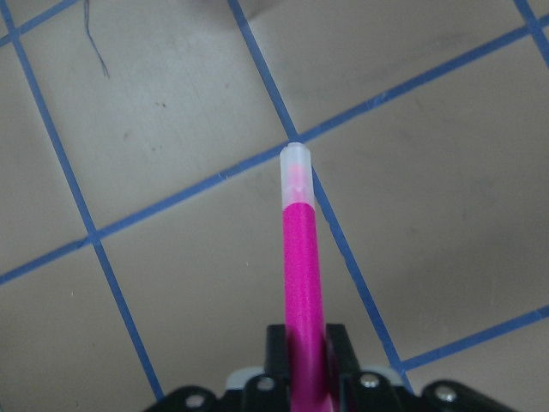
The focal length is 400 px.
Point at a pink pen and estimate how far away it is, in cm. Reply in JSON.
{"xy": [302, 270], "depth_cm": 16.0}
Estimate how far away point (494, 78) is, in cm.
36.5
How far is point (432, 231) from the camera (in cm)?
37.5
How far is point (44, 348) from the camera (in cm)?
44.1
